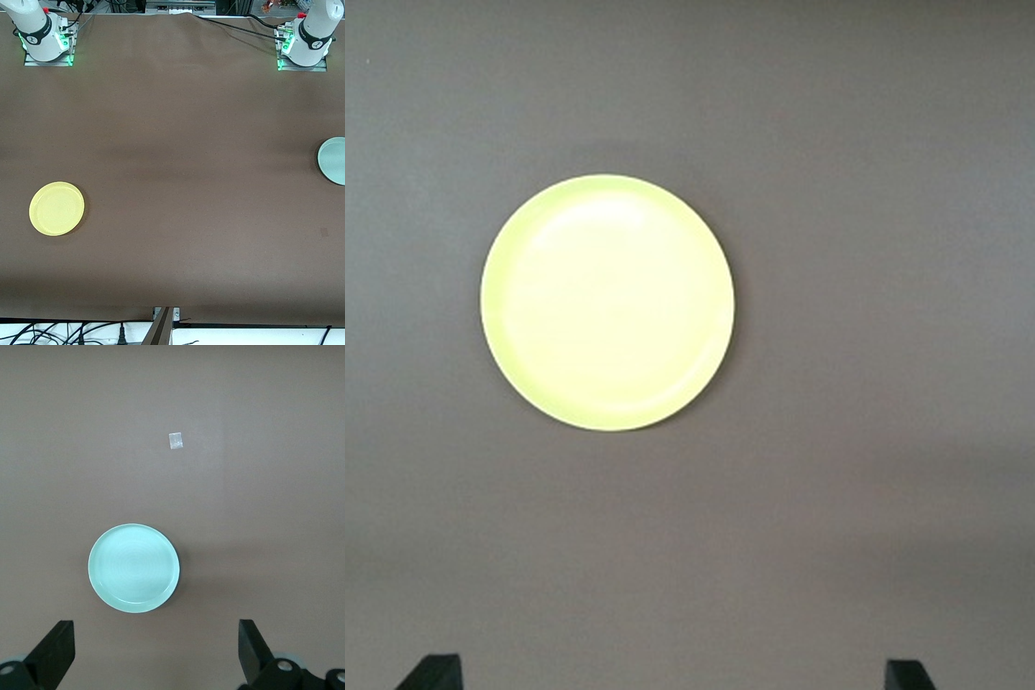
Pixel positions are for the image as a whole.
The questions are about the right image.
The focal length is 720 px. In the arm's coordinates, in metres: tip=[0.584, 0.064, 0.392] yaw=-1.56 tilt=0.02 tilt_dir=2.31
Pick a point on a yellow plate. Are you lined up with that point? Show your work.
Yellow plate: at (608, 300)
Where the gripper would land: (716, 430)
Offset right in the image ≈ -0.078 m
Offset up in the image ≈ 0.100 m
Image right, in the arm's axes = (cos(yaw), sin(yaw)) = (cos(-1.56), sin(-1.56)) = (0.011, -1.000)
Image up, in the arm's axes = (-sin(yaw), cos(yaw)) = (1.000, 0.011)
Move = offset right × image right + offset up × image up = -0.078 × (0.011, -1.000) + 0.100 × (1.000, 0.011) = (0.099, 0.079) m
Target = tip + move = (0.584, 0.064) + (0.099, 0.079) = (0.683, 0.143) m
Length of the move = √(0.099² + 0.079²) = 0.127 m
Lined up (within 0.02 m)? 0.127 ≥ 0.02, so no
